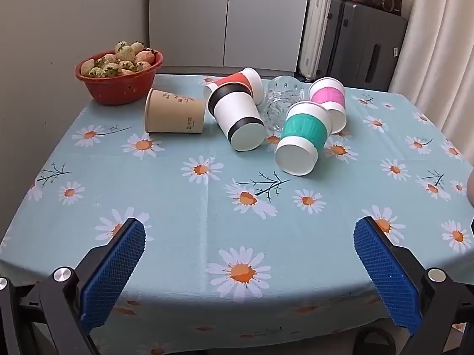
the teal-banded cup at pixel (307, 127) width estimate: 59 mm.
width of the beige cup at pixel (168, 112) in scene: 57 mm.
